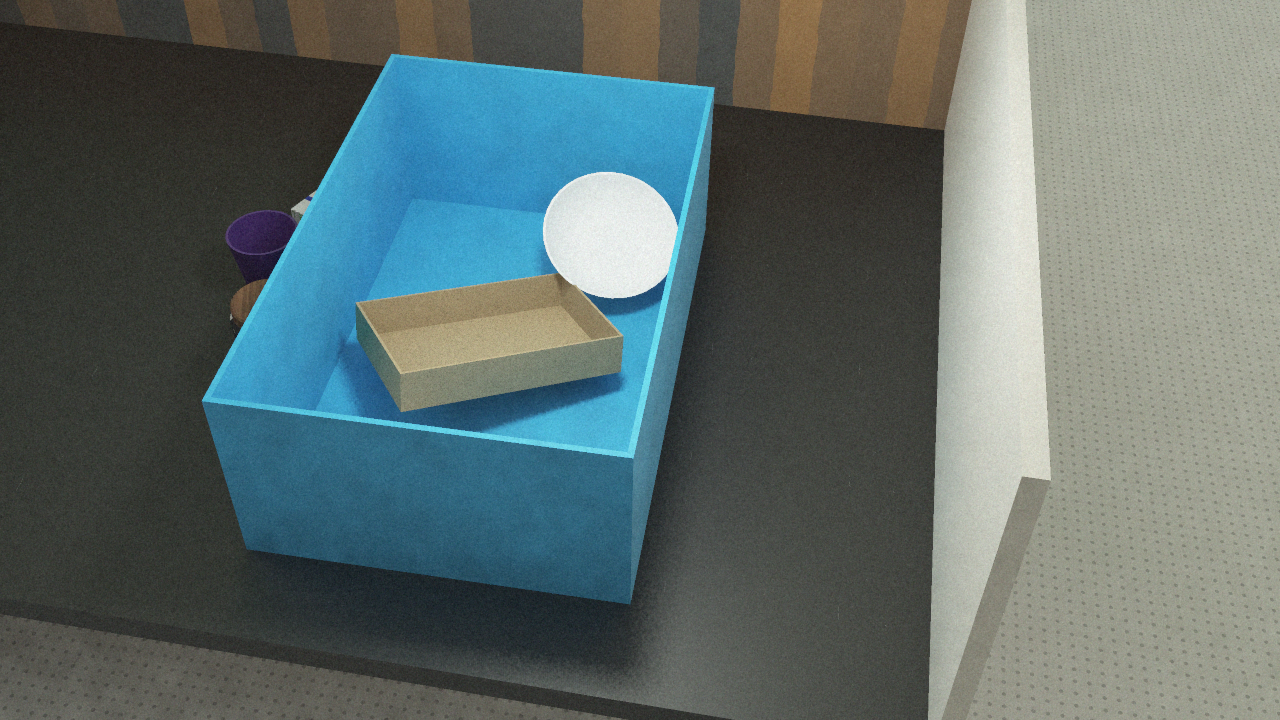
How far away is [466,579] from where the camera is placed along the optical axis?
1359mm

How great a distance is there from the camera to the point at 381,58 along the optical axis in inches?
79.81

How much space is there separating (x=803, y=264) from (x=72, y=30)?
3.993 feet

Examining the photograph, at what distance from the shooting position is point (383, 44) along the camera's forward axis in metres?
2.009

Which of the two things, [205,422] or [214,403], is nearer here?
[214,403]

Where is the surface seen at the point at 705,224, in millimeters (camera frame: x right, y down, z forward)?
(86, -177, 1757)

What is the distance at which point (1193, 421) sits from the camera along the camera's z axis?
2.432 m

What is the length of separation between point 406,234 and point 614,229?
0.923 ft

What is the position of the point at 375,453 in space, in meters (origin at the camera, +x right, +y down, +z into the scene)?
(-0.244, 0.086, 1.242)

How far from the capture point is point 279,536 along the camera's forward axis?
4.458ft

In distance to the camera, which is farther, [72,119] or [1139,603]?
[1139,603]

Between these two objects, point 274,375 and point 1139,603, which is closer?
point 274,375

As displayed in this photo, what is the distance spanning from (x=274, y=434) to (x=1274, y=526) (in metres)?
1.746

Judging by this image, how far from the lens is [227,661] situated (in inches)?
80.27

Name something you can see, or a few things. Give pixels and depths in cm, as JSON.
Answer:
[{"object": "tray", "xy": [486, 334], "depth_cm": 157.1}]

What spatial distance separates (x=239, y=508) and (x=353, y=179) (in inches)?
16.59

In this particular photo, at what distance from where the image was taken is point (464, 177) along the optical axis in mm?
1762

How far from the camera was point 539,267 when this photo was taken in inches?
67.09
